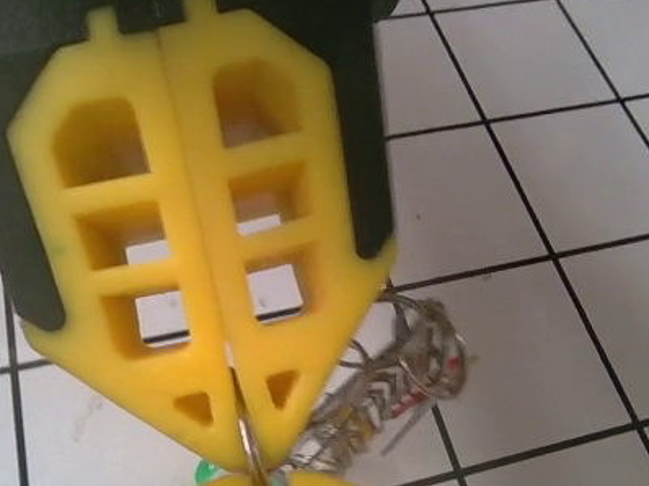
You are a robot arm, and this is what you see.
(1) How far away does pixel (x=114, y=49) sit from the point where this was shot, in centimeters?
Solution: around 7 centimeters
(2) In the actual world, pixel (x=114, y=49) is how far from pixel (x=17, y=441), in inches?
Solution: around 11 inches
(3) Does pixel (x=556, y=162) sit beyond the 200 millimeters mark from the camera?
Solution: yes
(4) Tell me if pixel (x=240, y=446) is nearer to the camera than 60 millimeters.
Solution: no
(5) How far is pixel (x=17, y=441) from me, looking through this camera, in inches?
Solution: around 11 inches
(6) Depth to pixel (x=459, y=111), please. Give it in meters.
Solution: around 0.43 meters
